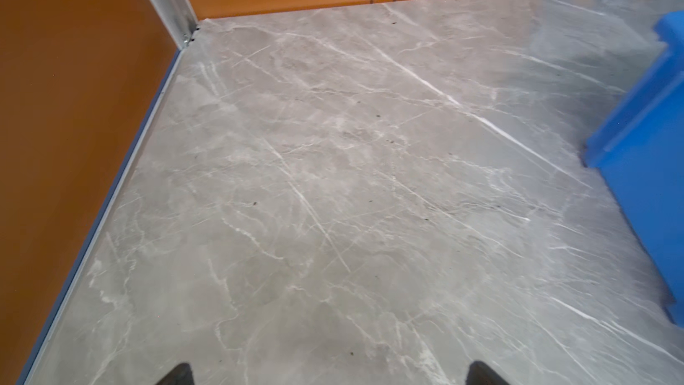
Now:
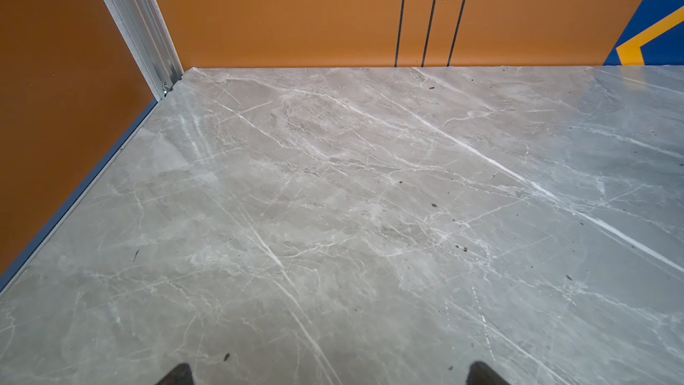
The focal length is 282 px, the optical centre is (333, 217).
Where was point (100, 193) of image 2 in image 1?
[163, 123]
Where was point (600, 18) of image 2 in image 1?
out of view
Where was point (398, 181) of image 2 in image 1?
[357, 101]
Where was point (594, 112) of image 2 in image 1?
[515, 35]
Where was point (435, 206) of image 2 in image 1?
[378, 117]
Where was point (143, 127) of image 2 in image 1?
[179, 74]
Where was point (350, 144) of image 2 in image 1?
[326, 77]
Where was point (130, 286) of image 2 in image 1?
[196, 174]
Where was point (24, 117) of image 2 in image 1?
[104, 74]
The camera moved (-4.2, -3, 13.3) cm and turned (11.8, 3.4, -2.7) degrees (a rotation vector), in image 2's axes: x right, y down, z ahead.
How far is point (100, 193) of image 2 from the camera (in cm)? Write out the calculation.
Same point in image 1: (163, 123)
Lens distortion: small
Corrected for the turn = (163, 123) rotated by (-11.8, -3.4, 2.7) degrees = (152, 174)
Parallax in x = 152 - 100 = 52 px
Pixels from centre = 152 - 333 = -181 px
Depth = (focal length * move right - pixels from centre * move ahead) / parallax = (282 * (-4.2) - (-181) * 13.3) / 52 = (-1184.4 - (-2407.3)) / 52 = 1222.9 / 52 = 23.5 cm
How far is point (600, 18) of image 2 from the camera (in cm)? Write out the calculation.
Same point in image 1: out of view, so can't triangulate
Depth: about 34.6 cm
